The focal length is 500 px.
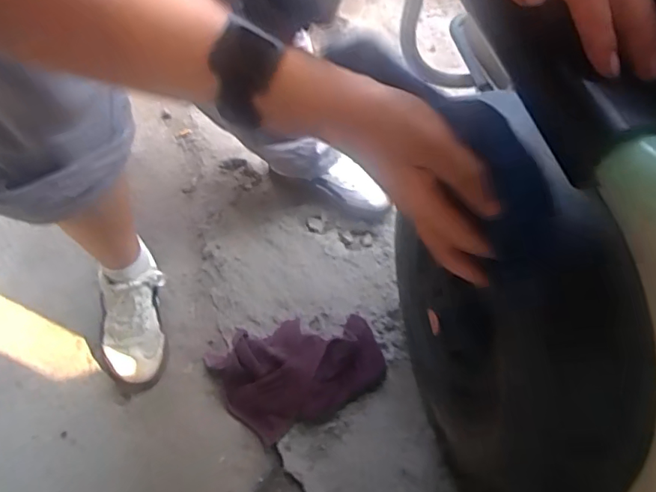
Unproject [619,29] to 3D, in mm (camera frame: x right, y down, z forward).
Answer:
(141, -105, 241)

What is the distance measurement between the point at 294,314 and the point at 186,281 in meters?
0.22

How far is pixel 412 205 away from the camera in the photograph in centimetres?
30.4

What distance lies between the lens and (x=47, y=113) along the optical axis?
1.494 feet

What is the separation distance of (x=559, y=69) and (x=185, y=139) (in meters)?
0.89

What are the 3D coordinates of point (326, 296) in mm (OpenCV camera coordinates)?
(-2, 85, 832)

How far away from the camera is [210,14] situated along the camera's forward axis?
0.927 ft

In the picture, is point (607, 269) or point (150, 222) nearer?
point (607, 269)

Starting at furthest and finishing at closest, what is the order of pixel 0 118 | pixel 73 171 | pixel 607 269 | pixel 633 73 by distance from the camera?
pixel 73 171 > pixel 0 118 > pixel 607 269 > pixel 633 73

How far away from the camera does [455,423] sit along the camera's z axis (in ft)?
2.01

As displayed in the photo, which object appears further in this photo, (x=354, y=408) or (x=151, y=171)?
(x=151, y=171)

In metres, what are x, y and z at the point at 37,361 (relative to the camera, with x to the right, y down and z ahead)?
(-0.435, 0.173, 0.760)

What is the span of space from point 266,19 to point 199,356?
2.014 feet

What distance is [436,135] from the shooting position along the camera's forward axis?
0.28m

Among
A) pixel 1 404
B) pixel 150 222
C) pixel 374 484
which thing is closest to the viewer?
pixel 374 484

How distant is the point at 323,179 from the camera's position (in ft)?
2.92

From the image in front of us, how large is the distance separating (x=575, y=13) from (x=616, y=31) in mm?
22

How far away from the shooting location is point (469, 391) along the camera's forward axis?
22.67 inches

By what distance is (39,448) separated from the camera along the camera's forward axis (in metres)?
0.70

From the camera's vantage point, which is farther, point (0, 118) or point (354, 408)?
point (354, 408)

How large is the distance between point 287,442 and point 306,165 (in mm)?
440

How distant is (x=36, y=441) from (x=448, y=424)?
0.57 m

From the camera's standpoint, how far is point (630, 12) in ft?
0.78
